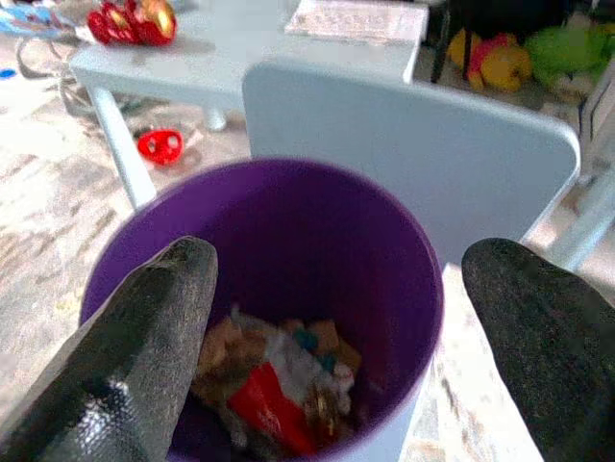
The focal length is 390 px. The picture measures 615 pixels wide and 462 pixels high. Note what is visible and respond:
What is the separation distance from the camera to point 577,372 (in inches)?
2.49

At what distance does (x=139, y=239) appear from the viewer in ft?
1.148

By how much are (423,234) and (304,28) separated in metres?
0.762

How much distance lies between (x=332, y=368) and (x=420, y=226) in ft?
0.858

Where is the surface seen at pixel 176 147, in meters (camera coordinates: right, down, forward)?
(-0.438, -0.272, 1.327)

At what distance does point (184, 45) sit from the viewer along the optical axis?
886mm

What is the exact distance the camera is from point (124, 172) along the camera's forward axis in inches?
42.20

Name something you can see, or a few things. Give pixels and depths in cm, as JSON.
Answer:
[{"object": "trash", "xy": [279, 384], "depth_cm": 47.7}]

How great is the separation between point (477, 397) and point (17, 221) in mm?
1364

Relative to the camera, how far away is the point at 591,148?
1125mm

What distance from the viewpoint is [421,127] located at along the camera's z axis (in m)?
0.396

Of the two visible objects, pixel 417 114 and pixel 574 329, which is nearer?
pixel 574 329

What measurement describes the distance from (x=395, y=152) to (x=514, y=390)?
369mm

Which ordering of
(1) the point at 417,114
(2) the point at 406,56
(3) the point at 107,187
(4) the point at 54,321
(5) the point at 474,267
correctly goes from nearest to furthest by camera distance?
(5) the point at 474,267 < (1) the point at 417,114 < (2) the point at 406,56 < (4) the point at 54,321 < (3) the point at 107,187

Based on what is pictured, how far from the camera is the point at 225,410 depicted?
0.454 meters

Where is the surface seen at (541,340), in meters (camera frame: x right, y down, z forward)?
(0.044, 0.021, 0.072)

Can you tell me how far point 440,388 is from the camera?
834mm

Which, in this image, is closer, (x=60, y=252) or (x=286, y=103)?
(x=286, y=103)
